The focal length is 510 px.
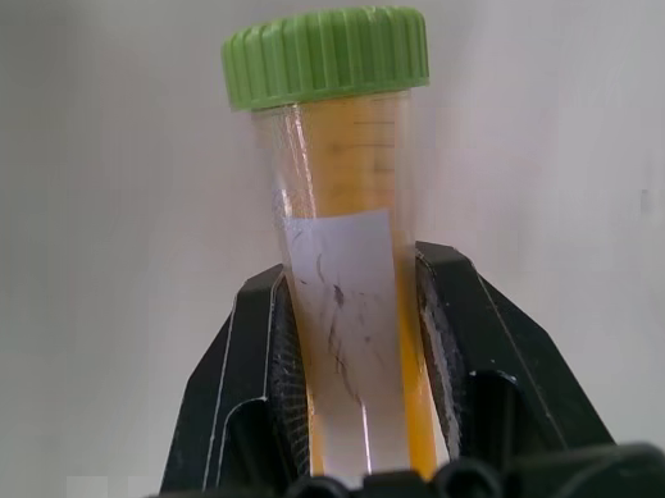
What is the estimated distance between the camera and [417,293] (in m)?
0.09

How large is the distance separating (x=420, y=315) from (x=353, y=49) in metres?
0.05

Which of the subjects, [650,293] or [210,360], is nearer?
[210,360]

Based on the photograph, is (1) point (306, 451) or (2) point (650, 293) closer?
(1) point (306, 451)

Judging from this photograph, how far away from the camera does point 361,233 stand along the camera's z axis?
8.2 cm

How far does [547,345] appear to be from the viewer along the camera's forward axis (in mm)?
69

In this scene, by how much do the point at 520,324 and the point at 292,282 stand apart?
0.04m

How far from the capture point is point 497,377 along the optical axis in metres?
0.07

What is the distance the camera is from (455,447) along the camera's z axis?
2.83 inches

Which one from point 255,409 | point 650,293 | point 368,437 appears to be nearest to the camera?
point 255,409

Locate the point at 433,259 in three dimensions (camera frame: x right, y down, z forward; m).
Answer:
(0.018, 0.002, 0.091)

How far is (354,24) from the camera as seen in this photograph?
0.240 feet

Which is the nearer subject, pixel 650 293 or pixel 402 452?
pixel 402 452

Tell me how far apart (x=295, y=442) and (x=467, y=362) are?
0.089 feet

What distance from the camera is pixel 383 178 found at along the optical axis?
3.21 inches

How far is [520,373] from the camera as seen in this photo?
6.5 centimetres

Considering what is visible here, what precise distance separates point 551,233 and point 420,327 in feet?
0.17

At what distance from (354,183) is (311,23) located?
0.080 ft

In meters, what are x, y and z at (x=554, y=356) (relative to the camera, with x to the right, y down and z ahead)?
(0.029, 0.014, 0.067)

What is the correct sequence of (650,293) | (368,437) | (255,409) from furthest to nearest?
1. (650,293)
2. (368,437)
3. (255,409)

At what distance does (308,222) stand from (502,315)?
33 millimetres

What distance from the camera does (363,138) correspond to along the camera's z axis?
79 mm

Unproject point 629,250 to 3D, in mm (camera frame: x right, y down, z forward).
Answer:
(73, 0, 127)
